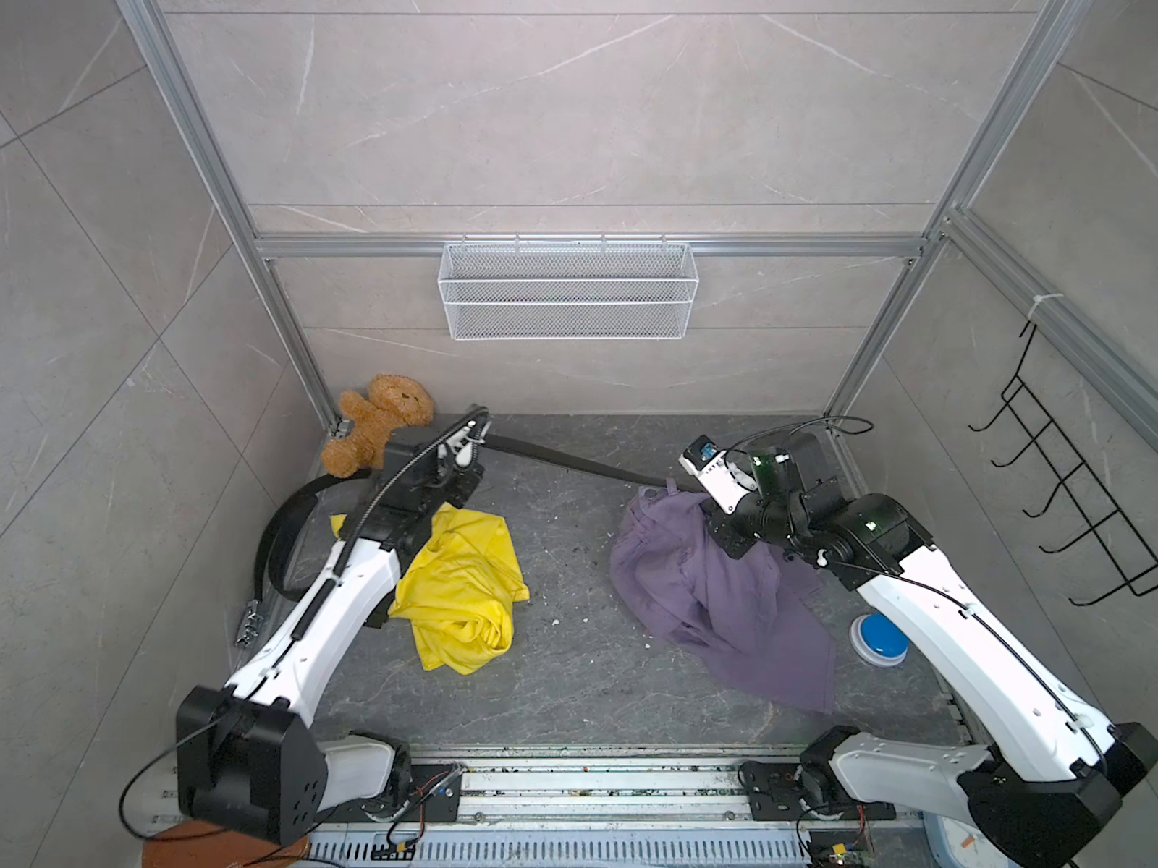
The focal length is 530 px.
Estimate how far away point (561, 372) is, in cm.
117.5
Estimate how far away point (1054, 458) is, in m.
0.73
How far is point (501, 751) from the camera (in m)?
0.81
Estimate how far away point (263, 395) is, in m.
1.02
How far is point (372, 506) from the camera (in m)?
0.54
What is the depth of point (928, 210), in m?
0.91
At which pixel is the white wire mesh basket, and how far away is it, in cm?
(530, 281), 99.1 cm
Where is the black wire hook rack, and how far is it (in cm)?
(1141, 572), 58.9 cm
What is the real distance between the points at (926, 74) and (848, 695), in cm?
93.7
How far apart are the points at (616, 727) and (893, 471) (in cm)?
76.6
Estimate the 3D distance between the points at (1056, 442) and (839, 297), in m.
0.45
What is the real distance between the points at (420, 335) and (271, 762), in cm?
85.0
